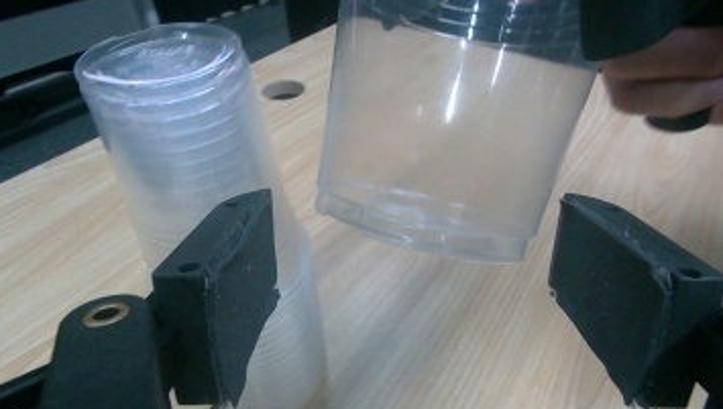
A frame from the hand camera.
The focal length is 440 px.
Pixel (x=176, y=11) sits 2.160 m from the camera.
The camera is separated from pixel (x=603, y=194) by 0.362 m.
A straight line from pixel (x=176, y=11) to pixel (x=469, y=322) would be 2.346 m long.
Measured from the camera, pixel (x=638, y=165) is 0.391 m away.
